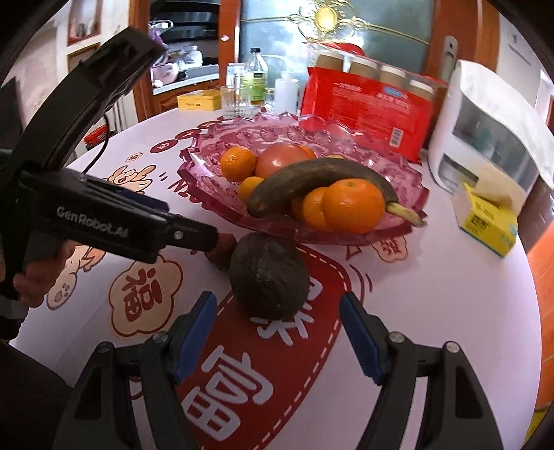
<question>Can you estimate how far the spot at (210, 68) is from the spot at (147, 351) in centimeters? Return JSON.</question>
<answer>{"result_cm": 196.8}</answer>
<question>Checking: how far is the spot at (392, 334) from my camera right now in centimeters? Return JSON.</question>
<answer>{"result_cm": 7.3}</answer>
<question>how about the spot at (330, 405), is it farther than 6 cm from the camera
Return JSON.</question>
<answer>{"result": true}</answer>
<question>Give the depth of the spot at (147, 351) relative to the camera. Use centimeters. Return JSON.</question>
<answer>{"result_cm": 6.1}</answer>
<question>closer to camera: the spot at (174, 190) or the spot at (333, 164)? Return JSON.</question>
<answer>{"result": "spot at (333, 164)"}</answer>
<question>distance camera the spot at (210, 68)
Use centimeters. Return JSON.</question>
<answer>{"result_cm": 127.5}</answer>
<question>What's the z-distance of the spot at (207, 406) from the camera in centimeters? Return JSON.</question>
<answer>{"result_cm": 11.0}</answer>
